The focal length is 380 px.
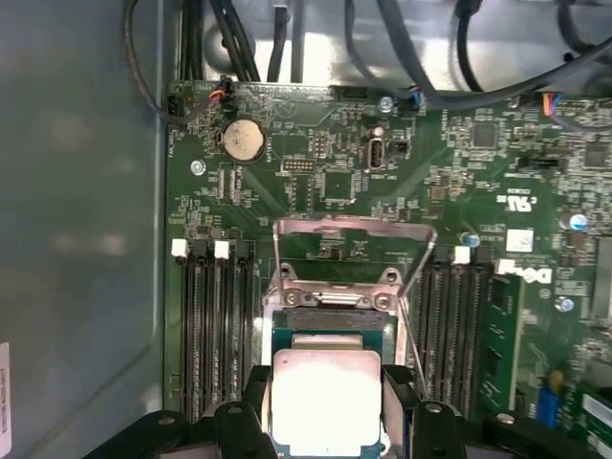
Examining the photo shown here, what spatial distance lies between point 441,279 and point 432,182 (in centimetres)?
5.1

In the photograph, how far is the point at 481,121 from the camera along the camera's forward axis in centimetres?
19.5

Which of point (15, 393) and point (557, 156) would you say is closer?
point (15, 393)

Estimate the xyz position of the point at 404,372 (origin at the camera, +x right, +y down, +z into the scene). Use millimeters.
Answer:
(38, 52, 144)

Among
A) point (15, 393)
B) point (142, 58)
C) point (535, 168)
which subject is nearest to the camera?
point (15, 393)

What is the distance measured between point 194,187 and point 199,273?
4.5 cm

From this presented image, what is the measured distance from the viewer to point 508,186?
0.197m

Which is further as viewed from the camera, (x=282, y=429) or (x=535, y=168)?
(x=535, y=168)

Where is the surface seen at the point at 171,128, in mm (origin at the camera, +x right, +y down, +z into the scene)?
(-69, -55, 196)

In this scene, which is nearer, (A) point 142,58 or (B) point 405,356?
(A) point 142,58

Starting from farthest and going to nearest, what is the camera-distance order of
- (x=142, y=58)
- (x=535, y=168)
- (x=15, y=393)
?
(x=535, y=168)
(x=142, y=58)
(x=15, y=393)

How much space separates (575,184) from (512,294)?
2.95 inches

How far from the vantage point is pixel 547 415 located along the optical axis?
7.80 inches

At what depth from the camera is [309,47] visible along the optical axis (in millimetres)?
207

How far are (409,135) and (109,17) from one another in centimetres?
14.2

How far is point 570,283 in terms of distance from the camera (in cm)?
20.0

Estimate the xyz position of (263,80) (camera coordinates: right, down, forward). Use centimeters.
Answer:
(-2.3, -8.5, 20.9)

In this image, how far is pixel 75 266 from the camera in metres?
0.126

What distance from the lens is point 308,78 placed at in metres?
0.208

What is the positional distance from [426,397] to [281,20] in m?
0.219

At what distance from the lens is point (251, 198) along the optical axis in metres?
0.198

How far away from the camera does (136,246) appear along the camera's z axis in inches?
6.77

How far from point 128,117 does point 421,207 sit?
0.145 meters
